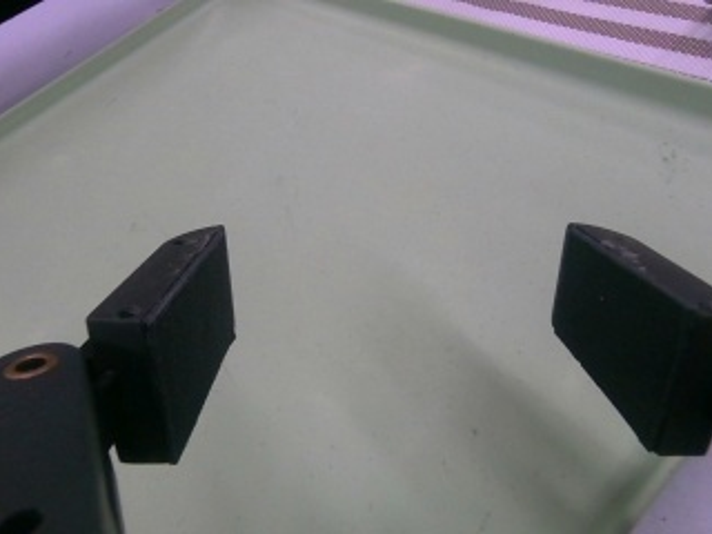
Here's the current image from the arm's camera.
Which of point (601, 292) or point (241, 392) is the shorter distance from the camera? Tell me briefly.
Point (601, 292), by the look of it.

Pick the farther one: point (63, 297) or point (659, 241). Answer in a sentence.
It would be point (63, 297).

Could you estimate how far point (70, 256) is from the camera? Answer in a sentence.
Its depth is about 22.3 centimeters.

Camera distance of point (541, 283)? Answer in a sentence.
The depth is 15.0 centimeters.

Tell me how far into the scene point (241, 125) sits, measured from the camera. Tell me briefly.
Maybe 24.8 centimeters.

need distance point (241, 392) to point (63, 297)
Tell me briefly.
Estimated: 10.6 centimeters.

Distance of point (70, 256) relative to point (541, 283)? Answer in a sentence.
That's roughly 20.4 centimeters.

